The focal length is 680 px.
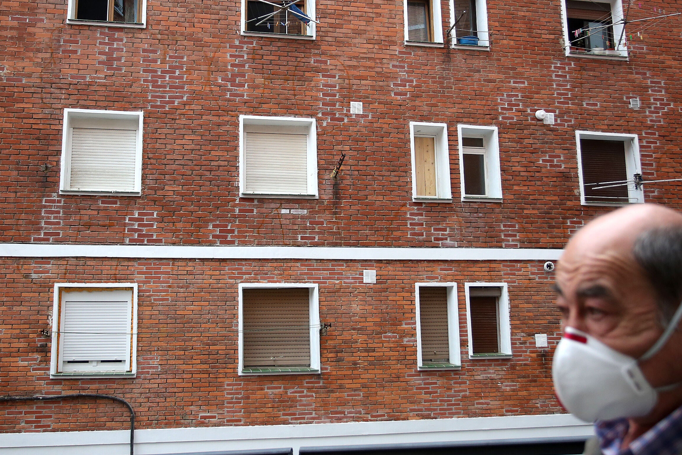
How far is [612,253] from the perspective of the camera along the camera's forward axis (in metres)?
1.70

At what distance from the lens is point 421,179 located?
14139mm

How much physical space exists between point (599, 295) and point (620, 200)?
14372 millimetres

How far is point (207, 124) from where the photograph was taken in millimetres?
13016

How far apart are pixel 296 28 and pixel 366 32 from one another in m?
1.51

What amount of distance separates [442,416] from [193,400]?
4670 millimetres

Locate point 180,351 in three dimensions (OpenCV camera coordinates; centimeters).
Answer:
(-291, 222, 1229)

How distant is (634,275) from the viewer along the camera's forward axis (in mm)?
1673

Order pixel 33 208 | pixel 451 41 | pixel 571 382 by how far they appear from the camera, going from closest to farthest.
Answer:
1. pixel 571 382
2. pixel 33 208
3. pixel 451 41

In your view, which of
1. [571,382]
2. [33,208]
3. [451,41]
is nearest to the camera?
[571,382]

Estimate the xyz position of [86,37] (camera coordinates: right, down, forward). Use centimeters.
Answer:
(-494, -368, 1269)

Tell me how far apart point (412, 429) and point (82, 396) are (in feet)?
19.7

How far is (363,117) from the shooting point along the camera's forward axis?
45.1 feet

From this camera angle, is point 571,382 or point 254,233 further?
point 254,233

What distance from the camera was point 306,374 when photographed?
1275cm

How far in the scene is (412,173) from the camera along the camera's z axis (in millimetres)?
13809

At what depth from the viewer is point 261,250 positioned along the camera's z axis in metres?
12.9

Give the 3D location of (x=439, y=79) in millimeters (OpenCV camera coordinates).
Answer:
(2080, -3132, 14211)

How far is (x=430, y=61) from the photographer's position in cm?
1422

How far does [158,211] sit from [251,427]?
4.29 m

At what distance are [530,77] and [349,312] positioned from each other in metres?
6.48

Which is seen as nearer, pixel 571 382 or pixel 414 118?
pixel 571 382
